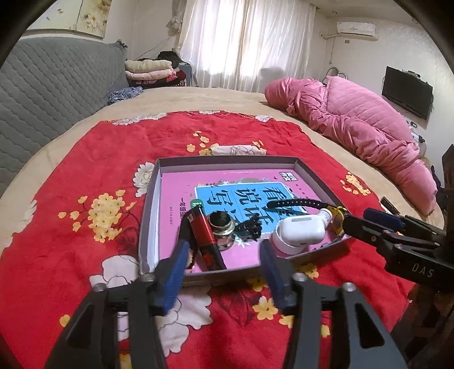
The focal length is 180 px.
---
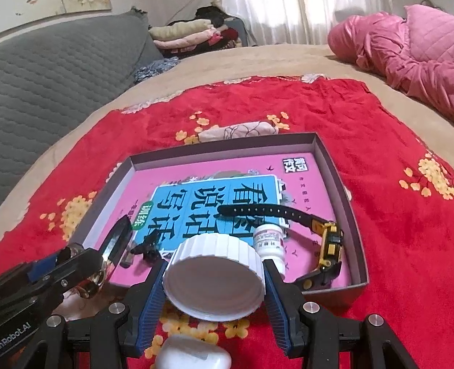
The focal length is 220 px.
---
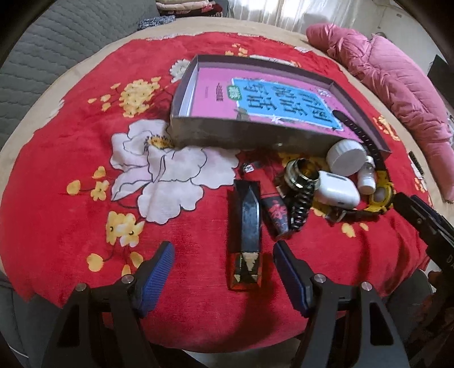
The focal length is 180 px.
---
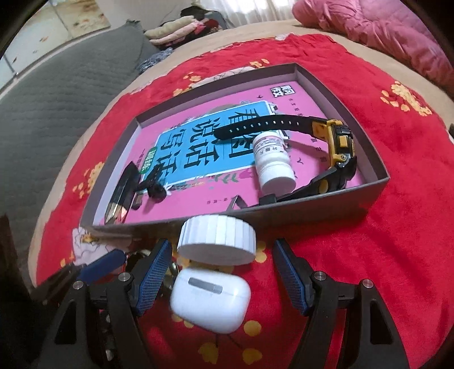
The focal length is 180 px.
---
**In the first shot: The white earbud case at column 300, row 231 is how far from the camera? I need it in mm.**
Maybe 193 mm.

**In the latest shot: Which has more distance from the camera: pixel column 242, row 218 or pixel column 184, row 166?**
Pixel column 184, row 166 sits farther back.

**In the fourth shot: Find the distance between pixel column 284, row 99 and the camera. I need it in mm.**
It's 192 mm away.

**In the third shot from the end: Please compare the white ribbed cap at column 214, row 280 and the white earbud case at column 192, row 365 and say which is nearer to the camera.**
The white ribbed cap is the nearer one.

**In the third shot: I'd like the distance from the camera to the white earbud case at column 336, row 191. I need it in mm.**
I'd estimate 147 mm.

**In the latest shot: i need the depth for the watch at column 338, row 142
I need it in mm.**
I'd estimate 86 mm.

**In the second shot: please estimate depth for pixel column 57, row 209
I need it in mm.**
Roughly 313 mm.

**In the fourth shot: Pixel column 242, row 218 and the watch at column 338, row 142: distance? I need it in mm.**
Approximately 76 mm.

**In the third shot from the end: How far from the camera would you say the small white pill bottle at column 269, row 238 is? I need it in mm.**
176 mm from the camera.

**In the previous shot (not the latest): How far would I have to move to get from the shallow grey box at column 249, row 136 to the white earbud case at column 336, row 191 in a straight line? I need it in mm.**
That's roughly 102 mm.

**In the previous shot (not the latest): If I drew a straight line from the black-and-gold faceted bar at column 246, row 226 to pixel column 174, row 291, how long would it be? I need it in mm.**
69 mm

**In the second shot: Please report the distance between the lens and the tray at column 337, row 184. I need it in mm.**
218 mm from the camera.

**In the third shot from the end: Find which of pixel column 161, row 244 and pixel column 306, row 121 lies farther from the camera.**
pixel column 306, row 121

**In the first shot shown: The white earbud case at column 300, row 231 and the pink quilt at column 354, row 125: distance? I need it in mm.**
Roughly 747 mm in a straight line.

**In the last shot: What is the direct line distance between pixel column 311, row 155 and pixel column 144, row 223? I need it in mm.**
About 145 mm, straight-line.

